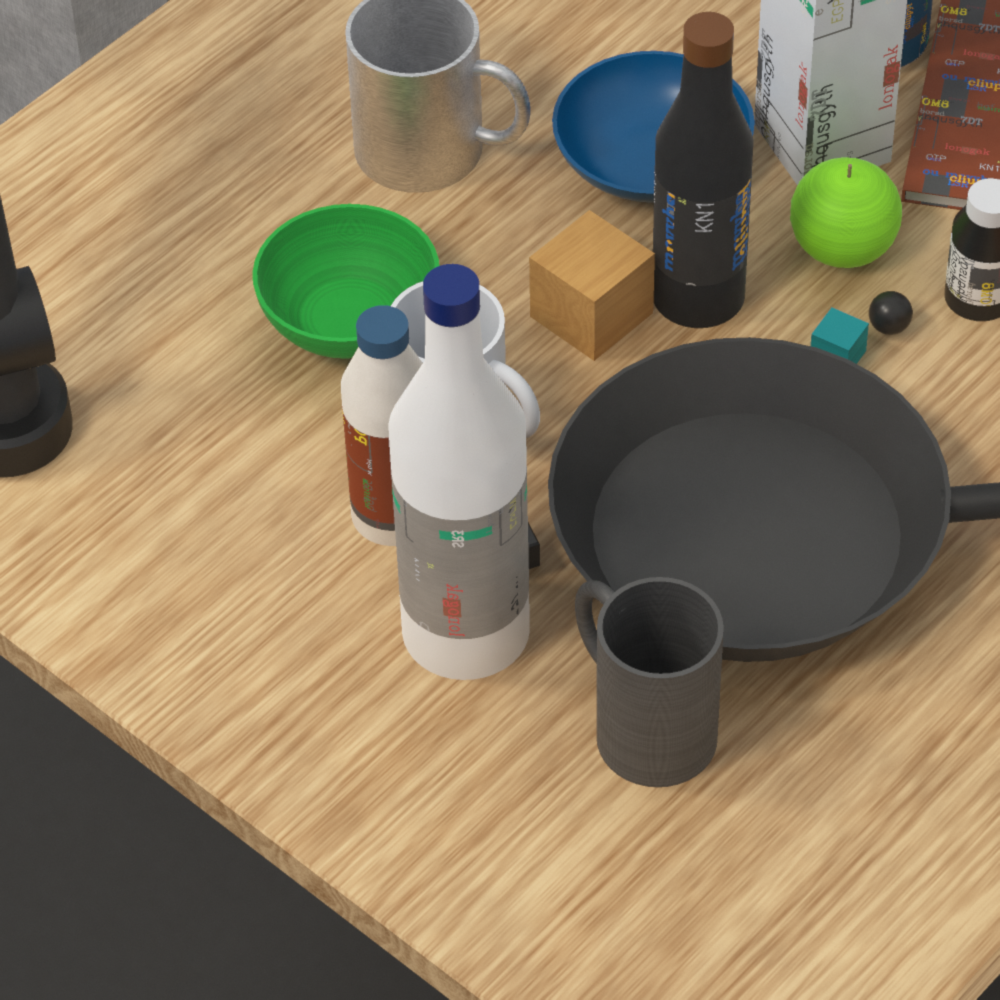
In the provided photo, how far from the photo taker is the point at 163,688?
202.2 centimetres

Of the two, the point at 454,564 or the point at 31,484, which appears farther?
the point at 31,484

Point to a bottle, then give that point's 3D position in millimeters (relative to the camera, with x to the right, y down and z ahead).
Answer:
(702, 185), at (123, -191, 2092)

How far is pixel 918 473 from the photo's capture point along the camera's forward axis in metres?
2.078

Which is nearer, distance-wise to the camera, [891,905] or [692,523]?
[891,905]

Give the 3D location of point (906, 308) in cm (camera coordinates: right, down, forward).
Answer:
(25.6, -12.1, 216.8)

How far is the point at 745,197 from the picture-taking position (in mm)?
2120

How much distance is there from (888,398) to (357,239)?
0.364 metres

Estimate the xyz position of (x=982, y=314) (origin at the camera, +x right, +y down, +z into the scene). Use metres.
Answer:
(0.307, -0.118, 2.187)

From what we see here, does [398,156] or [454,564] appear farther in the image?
[398,156]

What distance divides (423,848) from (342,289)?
1.410 feet

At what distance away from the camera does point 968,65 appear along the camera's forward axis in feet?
7.619

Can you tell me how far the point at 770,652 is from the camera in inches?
78.44

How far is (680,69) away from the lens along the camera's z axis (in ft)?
7.561

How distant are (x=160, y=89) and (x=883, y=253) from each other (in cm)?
50.9

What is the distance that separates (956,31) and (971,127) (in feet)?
0.303

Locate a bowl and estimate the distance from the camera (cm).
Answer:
(337, 272), 221.8 cm

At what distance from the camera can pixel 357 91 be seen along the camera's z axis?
2.229 meters

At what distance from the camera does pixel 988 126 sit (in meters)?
2.286
